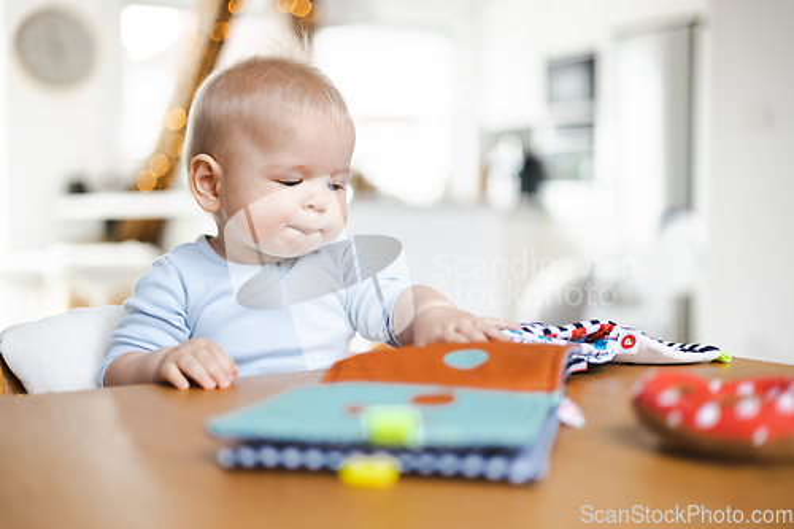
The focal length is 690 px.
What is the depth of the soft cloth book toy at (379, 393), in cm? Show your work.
Endpoints: (207, 423), (557, 420)
Physical span ≈ 19.7 cm
Apparent span = √((557 − 207)² + (423 − 420)²) = 350 px
Distance from the camera = focal length × physical span ÷ apparent span = 690 × 19.7 ÷ 350 = 38.8 cm
